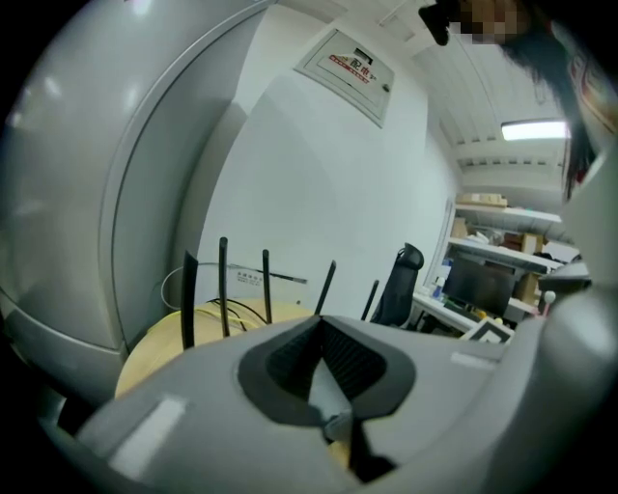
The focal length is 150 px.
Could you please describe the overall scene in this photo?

This is a wide, fisheye-style indoor view taken from a camera on a gripper, with its grey body and black parts filling the foreground. Behind it are a pale wall, a large rounded grey surface on the left, and several thin black upright rods. On the right there is a work area with shelves, boxes and a monitor, and part of a person is visible at the upper right.

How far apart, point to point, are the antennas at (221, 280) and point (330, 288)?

0.502 metres

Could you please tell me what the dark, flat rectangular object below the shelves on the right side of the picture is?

It appears to be a computer monitor.

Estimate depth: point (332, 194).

0.520 metres

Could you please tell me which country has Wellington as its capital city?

Wellington is the capital city of New Zealand.

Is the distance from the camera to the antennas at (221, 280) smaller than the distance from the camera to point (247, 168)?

Yes

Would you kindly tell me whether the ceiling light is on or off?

It is on.

